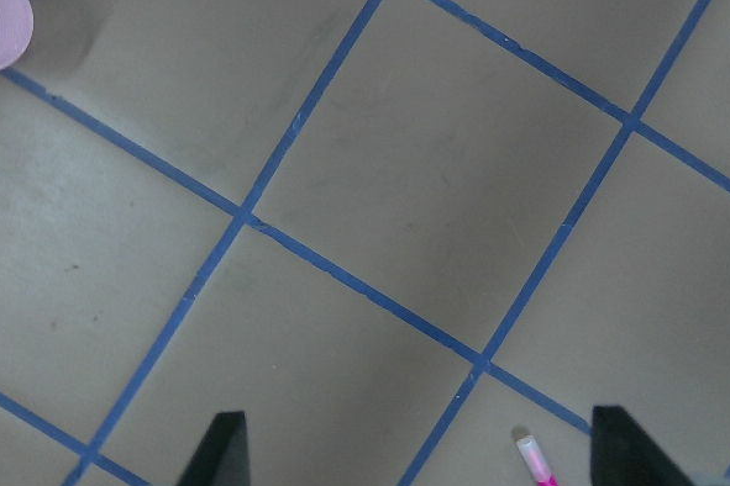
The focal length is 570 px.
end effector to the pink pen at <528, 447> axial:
30 centimetres.
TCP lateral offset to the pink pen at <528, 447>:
Right by 12 centimetres.
